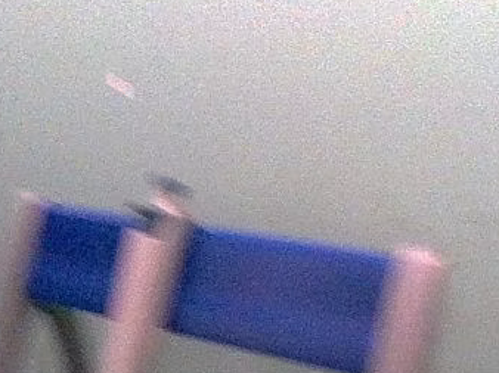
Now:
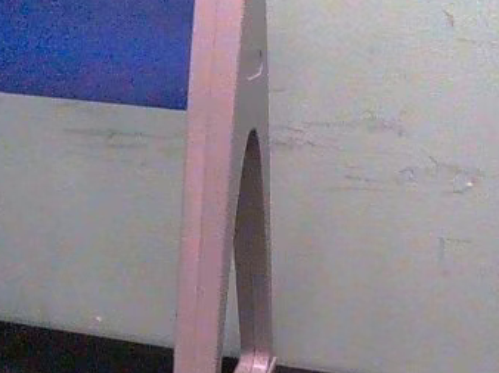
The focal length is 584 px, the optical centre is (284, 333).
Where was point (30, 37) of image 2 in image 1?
[259, 312]
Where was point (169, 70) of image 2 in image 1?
[363, 350]
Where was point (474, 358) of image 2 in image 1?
out of view
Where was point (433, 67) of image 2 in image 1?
out of view
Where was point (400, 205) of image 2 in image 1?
out of view
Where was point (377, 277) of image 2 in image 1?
out of view
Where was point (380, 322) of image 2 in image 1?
out of view
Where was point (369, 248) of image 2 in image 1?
out of view
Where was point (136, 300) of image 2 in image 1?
out of view
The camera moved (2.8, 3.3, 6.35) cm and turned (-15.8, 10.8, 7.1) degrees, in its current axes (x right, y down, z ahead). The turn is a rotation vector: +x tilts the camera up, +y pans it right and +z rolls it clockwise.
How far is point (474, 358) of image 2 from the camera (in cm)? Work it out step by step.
Same point in image 1: out of view, so can't triangulate
Depth by eye ~ 42.3 cm
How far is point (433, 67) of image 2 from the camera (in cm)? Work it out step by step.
Same point in image 1: out of view, so can't triangulate
Depth by eye ~ 33.9 cm
